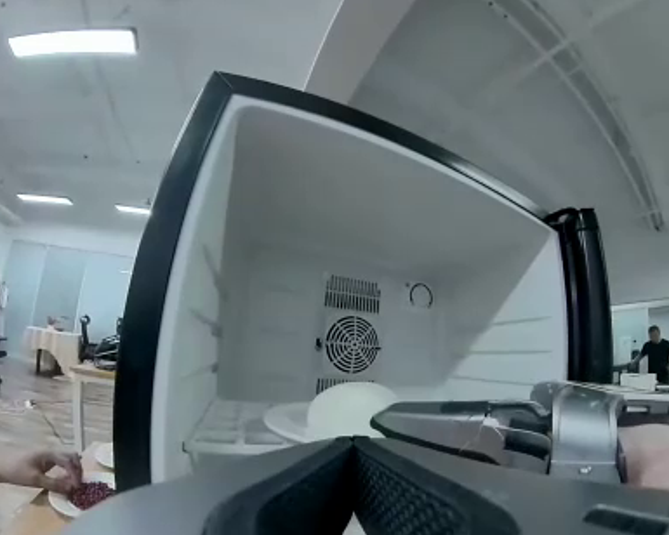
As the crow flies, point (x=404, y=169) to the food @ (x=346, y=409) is 20 cm.
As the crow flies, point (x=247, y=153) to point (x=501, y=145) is 329 cm.
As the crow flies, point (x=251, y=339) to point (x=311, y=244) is 15 cm.
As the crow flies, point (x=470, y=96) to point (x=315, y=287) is 277 cm.
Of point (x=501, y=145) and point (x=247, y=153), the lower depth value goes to point (x=247, y=153).
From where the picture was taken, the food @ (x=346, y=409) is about 17 cm away.
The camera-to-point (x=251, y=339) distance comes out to 31 cm.
